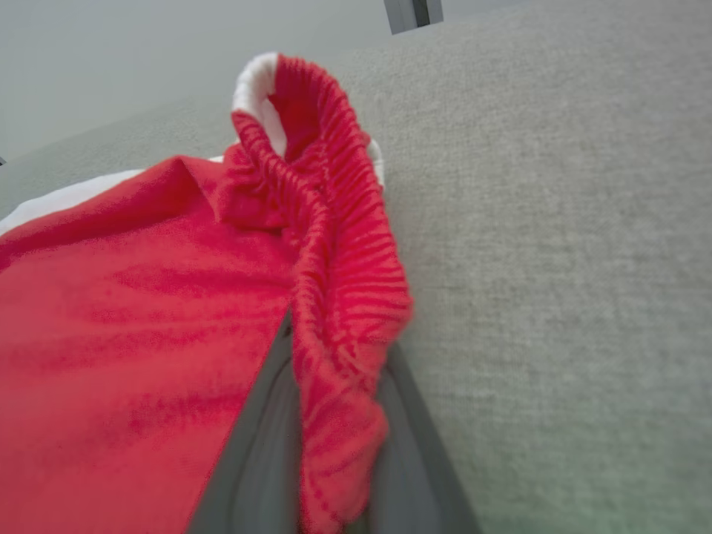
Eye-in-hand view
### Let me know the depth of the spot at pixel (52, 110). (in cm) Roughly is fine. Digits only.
68

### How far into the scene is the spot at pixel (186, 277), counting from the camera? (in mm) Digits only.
120

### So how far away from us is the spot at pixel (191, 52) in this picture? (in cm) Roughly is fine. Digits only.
55

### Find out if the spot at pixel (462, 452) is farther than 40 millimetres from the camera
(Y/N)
Y

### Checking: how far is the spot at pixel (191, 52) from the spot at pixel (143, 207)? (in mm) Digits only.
541

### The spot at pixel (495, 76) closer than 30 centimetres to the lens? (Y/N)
Y

